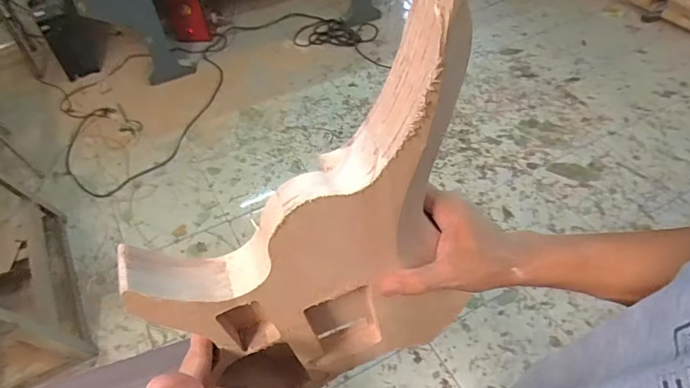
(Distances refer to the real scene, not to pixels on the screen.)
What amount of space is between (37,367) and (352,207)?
1.649 meters

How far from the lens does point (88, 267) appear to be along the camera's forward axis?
5.347ft

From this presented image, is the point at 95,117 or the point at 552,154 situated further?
the point at 95,117

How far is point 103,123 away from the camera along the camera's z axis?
2.187 m

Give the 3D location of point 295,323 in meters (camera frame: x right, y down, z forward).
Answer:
(-0.042, 0.111, 0.382)

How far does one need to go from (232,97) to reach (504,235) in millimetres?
2085

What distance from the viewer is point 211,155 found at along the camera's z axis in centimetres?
205.5

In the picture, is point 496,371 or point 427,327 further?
point 496,371

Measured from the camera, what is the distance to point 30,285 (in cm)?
151.6

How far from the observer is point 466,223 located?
14.88 inches

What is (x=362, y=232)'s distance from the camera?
327 millimetres

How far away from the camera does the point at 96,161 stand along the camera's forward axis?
2.022 meters

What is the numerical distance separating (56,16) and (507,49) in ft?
7.431

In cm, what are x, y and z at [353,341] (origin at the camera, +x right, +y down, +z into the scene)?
(0.8, 15.4, 46.7)

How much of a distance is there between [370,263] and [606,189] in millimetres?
1780

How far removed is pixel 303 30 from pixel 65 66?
4.139 ft

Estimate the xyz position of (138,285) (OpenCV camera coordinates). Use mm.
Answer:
(-133, 59, 289)

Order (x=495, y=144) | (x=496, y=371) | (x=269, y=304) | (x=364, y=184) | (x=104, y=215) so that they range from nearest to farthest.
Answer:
(x=364, y=184)
(x=269, y=304)
(x=496, y=371)
(x=104, y=215)
(x=495, y=144)

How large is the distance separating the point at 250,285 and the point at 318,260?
0.171 feet

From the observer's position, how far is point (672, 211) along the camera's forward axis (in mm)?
1729

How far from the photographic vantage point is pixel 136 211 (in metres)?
1.850

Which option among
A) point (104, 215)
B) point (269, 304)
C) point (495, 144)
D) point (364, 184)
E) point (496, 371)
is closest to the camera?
point (364, 184)

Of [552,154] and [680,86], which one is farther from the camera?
[680,86]
